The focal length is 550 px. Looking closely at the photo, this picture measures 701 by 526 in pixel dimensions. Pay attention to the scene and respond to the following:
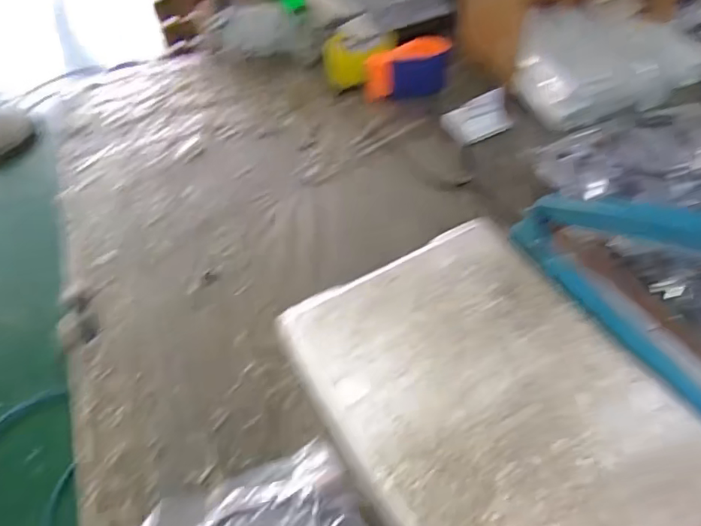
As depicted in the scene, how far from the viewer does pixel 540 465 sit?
1.586ft

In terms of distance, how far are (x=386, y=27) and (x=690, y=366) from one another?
0.77m

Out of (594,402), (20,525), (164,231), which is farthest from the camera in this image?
(20,525)

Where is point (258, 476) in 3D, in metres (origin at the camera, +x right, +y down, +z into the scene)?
(-0.092, 0.213, 0.557)

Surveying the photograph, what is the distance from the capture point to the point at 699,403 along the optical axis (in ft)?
1.67

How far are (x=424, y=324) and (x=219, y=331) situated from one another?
265mm

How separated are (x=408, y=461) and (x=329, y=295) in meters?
0.21

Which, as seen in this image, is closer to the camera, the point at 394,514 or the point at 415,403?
the point at 394,514

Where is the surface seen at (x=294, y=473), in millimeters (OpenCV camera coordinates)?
(-55, 208, 549)

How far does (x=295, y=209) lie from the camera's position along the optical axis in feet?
2.68

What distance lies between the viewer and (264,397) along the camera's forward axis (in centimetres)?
62.6

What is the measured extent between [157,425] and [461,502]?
33.8 centimetres

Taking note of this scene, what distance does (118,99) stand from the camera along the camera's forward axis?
1086mm

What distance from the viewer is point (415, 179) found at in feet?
2.75

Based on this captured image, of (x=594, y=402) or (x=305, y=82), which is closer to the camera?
(x=594, y=402)

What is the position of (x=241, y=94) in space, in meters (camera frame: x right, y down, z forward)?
(-0.204, -0.318, 1.049)

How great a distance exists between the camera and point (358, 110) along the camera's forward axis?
3.217 ft

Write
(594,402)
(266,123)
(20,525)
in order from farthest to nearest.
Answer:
(20,525) → (266,123) → (594,402)

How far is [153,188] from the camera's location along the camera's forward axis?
2.931 feet

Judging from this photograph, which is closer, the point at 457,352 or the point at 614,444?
the point at 614,444

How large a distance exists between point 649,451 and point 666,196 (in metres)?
0.35

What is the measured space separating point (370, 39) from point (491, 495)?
827mm

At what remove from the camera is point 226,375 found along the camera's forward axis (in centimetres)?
65.0
